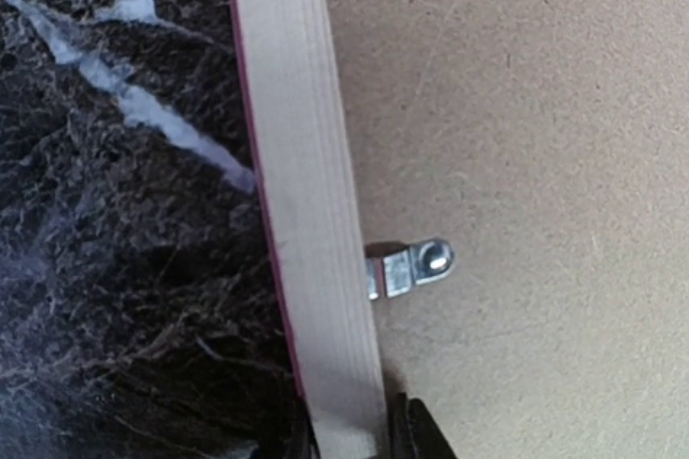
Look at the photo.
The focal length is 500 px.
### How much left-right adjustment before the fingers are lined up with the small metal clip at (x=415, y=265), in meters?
From here, 0.013 meters right.

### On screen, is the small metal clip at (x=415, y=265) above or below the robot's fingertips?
The small metal clip at (x=415, y=265) appears above the robot's fingertips in the image.

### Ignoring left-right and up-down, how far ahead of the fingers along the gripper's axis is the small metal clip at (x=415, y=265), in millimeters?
The small metal clip at (x=415, y=265): 20 millimeters.

